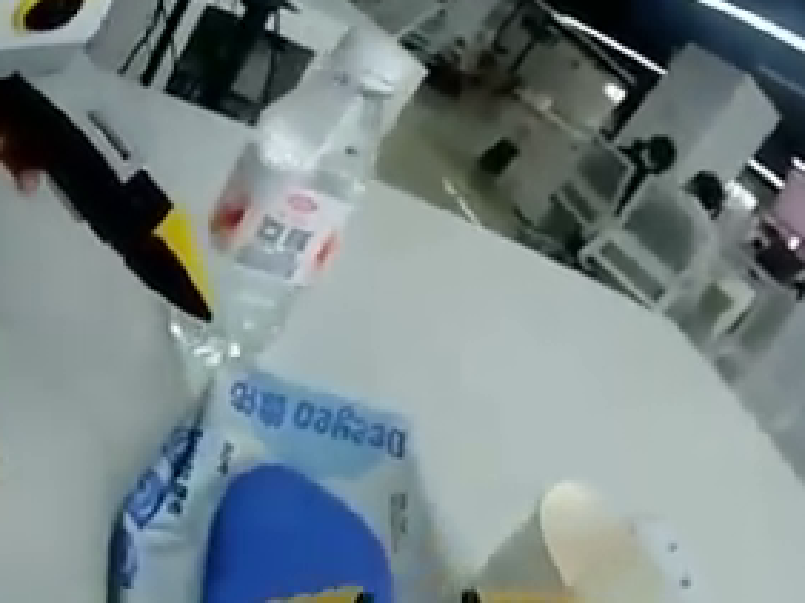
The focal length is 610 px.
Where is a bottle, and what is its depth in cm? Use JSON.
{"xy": [298, 181], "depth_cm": 24.1}
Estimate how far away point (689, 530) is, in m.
0.454
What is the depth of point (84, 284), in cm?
28.2
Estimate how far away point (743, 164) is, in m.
4.566
